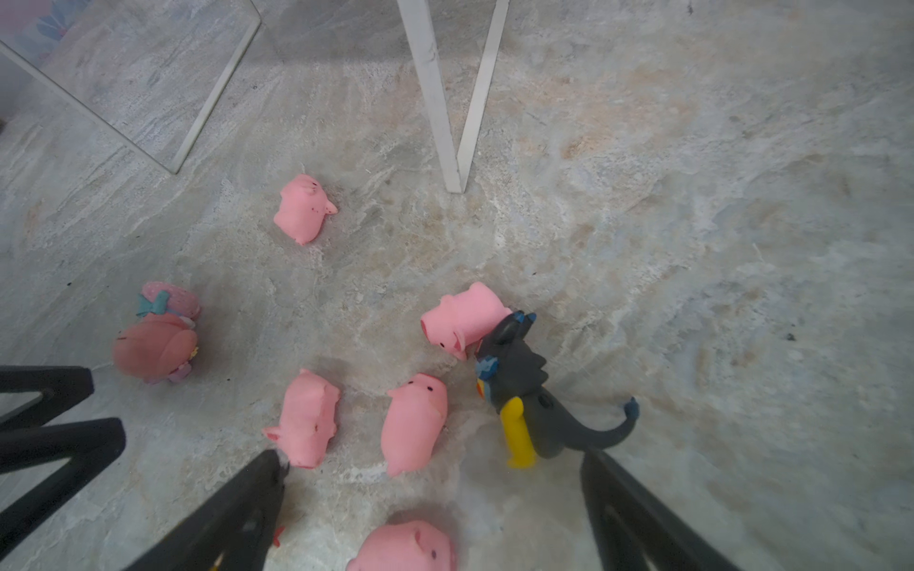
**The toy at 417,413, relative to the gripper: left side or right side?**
left

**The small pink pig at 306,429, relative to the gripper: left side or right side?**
left

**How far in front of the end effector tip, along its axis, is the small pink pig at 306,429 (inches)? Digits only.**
2.3

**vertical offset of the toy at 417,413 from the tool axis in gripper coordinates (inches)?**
1.5 down

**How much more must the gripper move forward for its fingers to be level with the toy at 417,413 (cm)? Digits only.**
5.6

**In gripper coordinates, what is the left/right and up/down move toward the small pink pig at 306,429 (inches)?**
2.8 to the left and 2.1 down

